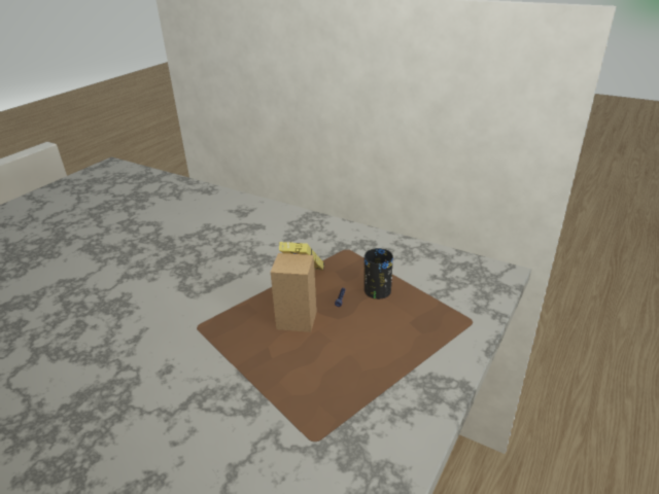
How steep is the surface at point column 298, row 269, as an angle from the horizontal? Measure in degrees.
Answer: 2°
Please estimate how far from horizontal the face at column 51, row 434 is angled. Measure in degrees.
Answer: 0°
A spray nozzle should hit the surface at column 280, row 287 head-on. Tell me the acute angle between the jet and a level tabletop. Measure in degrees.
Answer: 0°
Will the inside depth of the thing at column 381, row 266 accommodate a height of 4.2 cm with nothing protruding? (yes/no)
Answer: Yes
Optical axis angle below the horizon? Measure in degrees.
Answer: 33°
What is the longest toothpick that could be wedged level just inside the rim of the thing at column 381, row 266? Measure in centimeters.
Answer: 4.4 cm
